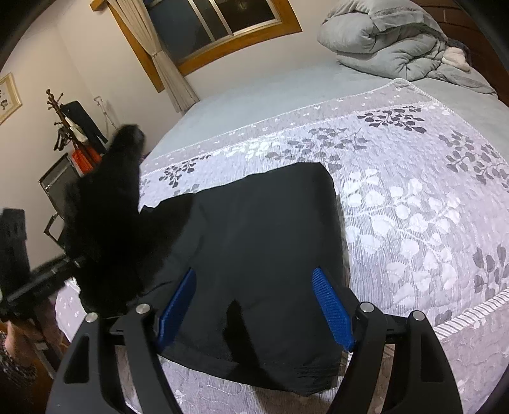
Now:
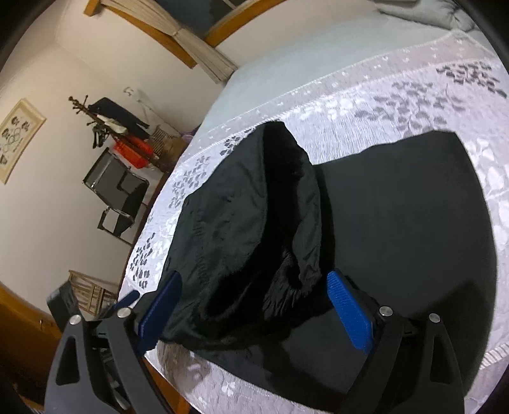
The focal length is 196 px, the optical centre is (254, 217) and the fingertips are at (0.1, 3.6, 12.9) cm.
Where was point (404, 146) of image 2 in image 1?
[273, 174]
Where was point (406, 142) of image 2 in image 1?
[274, 171]
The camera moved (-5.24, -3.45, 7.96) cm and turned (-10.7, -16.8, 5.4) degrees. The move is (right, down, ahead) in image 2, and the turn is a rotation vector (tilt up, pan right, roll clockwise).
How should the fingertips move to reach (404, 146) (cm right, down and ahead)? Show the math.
Match in image 1: (273, 174)
Lens distortion: too large to triangulate
Depth by eye ≈ 11.2 cm
Right of the camera ≈ 11.8 cm
Down from the camera ≈ -5.6 cm
Offset = (right, down, depth) - fingertips = (11.8, -5.6, 11.2) - (0.1, 3.6, 12.9) = (11.7, -9.2, -1.7) cm
Would closing now pinch that exact spot? no
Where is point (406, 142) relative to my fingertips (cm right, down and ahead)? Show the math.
Match in image 1: (274, 171)
Lens distortion: too large to triangulate
Depth by eye ≈ 11.2 cm
Right of the camera ≈ 12.1 cm
Down from the camera ≈ -6.0 cm
Offset = (right, down, depth) - fingertips = (12.1, -6.0, 11.2) - (0.1, 3.6, 12.9) = (12.0, -9.6, -1.7) cm
Would closing now pinch that exact spot? no
